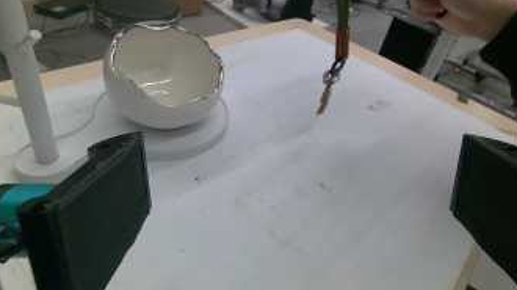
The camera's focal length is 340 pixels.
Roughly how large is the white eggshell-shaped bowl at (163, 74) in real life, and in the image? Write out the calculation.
Actual span ≈ 12.9 cm
Edges: (104, 76), (223, 76)
Apparent span = 223 - 104 = 119 px
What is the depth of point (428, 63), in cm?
211.4
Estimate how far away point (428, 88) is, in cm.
68.9
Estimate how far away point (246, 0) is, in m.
2.645
